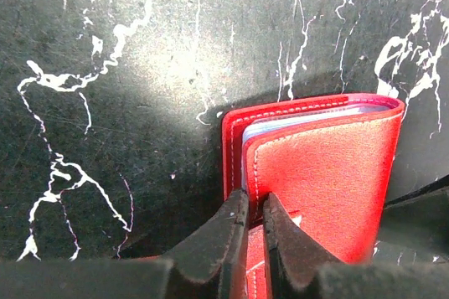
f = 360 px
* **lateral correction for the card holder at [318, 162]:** 26 mm right
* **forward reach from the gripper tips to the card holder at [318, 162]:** 8 mm
